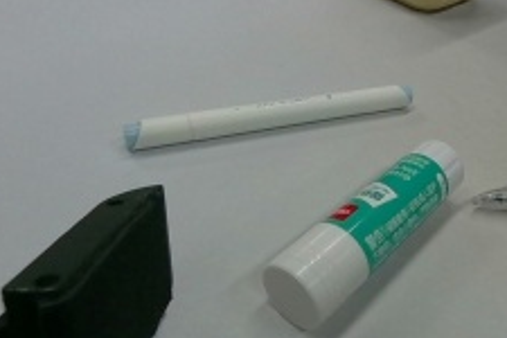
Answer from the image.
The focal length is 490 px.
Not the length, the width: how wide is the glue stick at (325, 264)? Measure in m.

Approximately 0.024 m

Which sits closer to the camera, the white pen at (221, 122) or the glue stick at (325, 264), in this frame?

The glue stick

